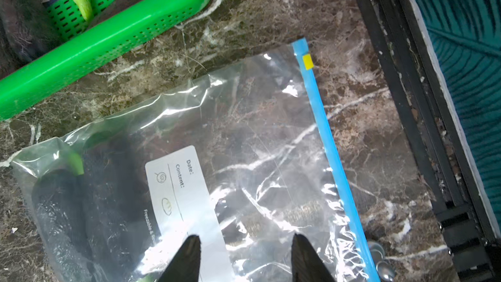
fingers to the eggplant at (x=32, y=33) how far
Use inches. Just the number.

10.4

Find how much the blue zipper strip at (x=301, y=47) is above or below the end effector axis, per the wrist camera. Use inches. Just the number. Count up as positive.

2.0

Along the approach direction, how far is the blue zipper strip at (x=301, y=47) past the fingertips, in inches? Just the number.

6.8

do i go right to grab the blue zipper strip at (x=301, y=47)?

yes

